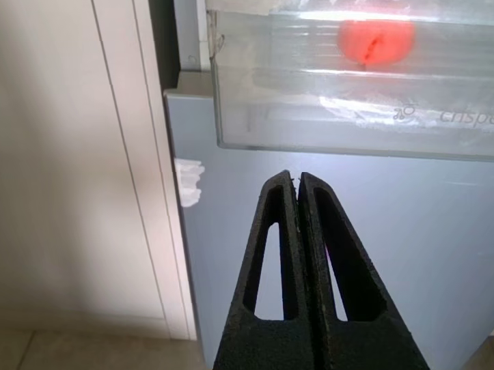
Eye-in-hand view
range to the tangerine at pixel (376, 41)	32 cm.
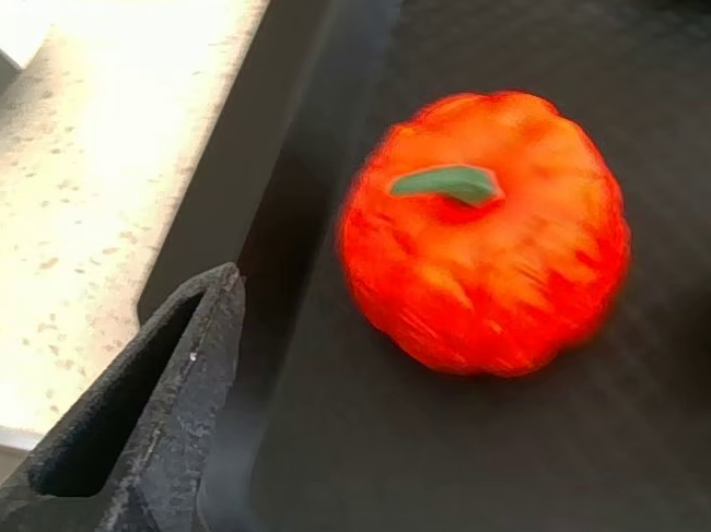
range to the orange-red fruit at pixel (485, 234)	18 cm.
